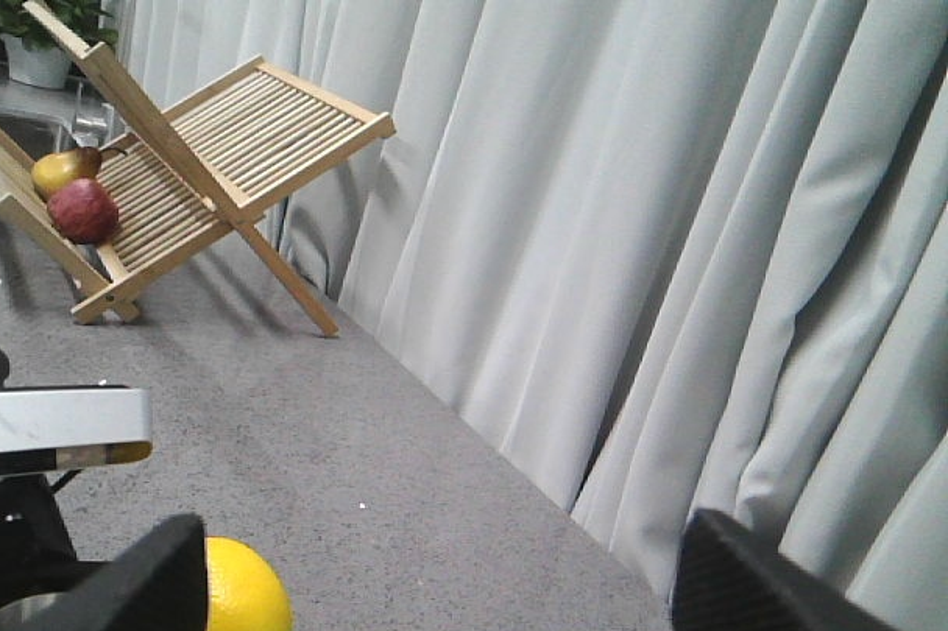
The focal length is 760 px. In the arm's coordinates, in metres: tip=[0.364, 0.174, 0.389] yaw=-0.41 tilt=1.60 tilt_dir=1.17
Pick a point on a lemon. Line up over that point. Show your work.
Lemon: pixel (250, 619)
Spot straight below the gripper: below the picture
Error right in the picture ≈ -0.046 m
Error up in the picture ≈ 0.213 m
Picture right, in the arm's axes = (cos(yaw), sin(yaw)) = (cos(-0.41), sin(-0.41)) = (0.917, -0.399)
Picture up, in the arm's axes = (-sin(yaw), cos(yaw)) = (0.399, 0.917)
Move = error right · picture right + error up · picture up = -0.046 · (0.917, -0.399) + 0.213 · (0.399, 0.917) = (0.043, 0.214) m
New position = tip + move = (0.364, 0.174) + (0.043, 0.214) = (0.407, 0.388) m
Length of the move = √(0.043² + 0.214²) = 0.218 m
Already lined up (within 0.02 m)? 0.218 ≥ 0.02, so no
